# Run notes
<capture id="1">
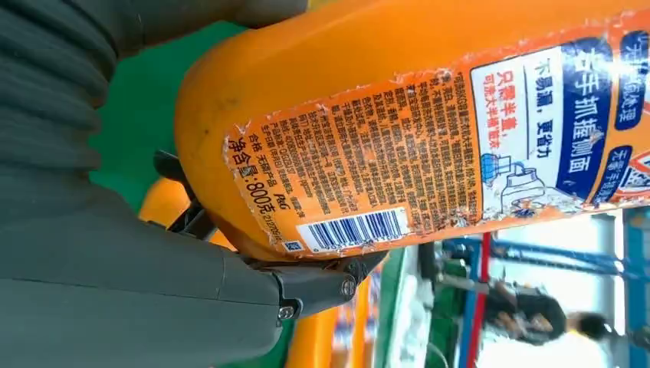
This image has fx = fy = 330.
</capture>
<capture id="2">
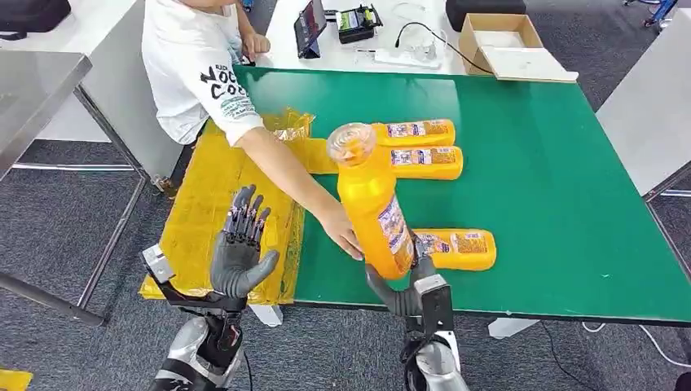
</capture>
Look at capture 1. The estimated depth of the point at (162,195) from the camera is 229mm.
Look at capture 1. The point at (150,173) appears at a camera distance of 242mm.
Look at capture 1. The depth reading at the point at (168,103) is 255mm.
